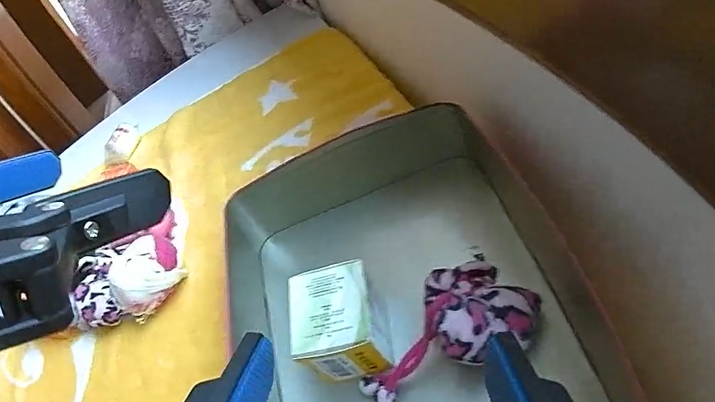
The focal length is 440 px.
Operator: Suppose the image is cut in two down the middle and only the right piece is saved. Is the pink patterned plush toy in the saved piece?
Robot: yes
Operator: If I poke the pink patterned plush toy on its right side, will it slide toward the centre of the photo?
Robot: yes
